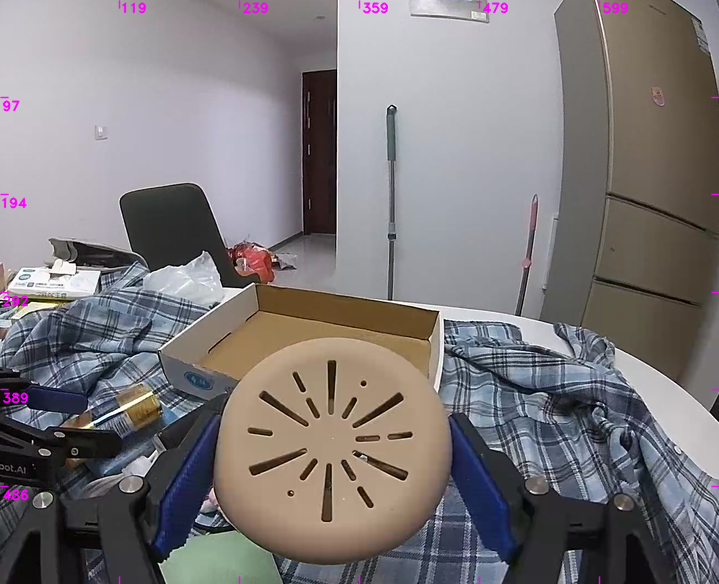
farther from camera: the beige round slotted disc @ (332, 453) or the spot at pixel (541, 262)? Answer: The spot at pixel (541, 262) is the more distant one.
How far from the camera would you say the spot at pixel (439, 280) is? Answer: Depth: 143 cm.
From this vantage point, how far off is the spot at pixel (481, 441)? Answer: I'd say 9 cm.
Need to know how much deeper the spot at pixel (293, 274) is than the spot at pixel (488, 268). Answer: My estimate is 159 cm.
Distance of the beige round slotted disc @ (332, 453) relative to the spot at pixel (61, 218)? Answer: Close to 185 cm.
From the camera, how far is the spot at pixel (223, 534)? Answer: Somewhere near 15 cm.
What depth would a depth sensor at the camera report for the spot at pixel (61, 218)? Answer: It's 116 cm away.
